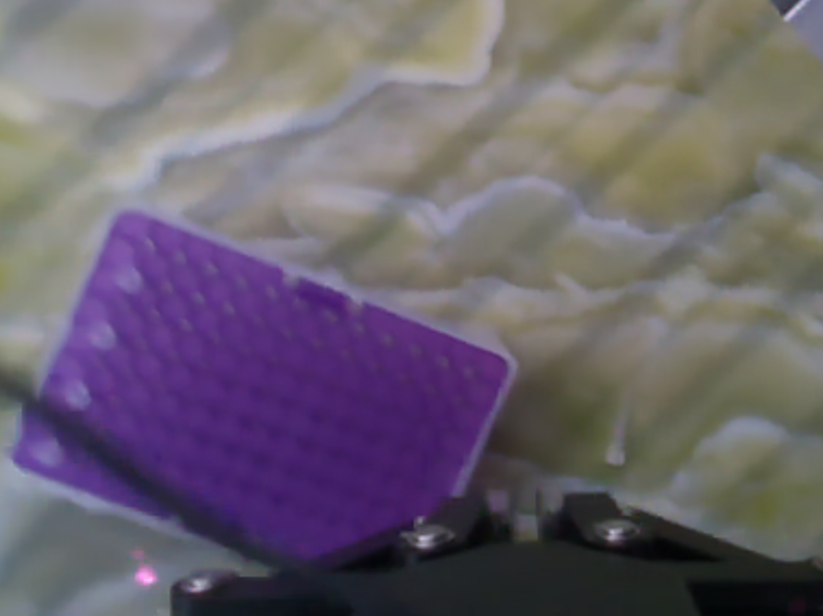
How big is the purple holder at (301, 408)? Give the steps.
Actual span ≈ 12.0 cm
Edges: (68, 322), (464, 481)
Span in the image = √((464 − 68)² + (481 − 322)²) = 427 px
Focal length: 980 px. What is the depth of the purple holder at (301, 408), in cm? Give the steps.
Depth = focal length × actual span / span in the image = 980 × 12.0 / 427 = 27.5 cm
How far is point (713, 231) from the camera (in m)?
0.344
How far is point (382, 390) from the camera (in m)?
0.288
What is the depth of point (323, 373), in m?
0.285
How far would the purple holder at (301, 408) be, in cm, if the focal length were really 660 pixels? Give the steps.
Depth = focal length × actual span / span in the image = 660 × 12.0 / 427 = 18.5 cm
